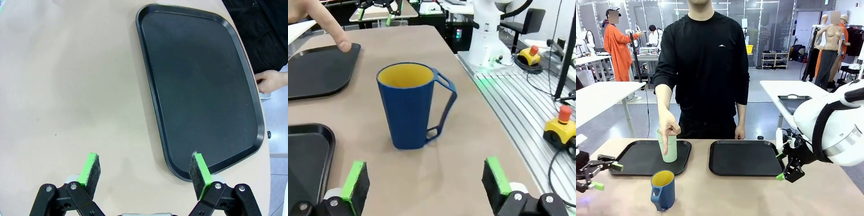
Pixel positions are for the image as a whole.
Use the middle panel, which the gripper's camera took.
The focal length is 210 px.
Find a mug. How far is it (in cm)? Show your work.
Pixel: (412, 106)
Edge pixels: (385, 111), (457, 93)
Apparent span = √((457 − 385)² + (111 − 93)²) = 74 px
True span ≈ 10.3 cm
Distance = focal length × true span ÷ apparent span = 210 × 10.3 ÷ 74 = 29.2 cm
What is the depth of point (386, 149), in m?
0.324
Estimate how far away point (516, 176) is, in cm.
27.5
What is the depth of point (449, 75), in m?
0.526
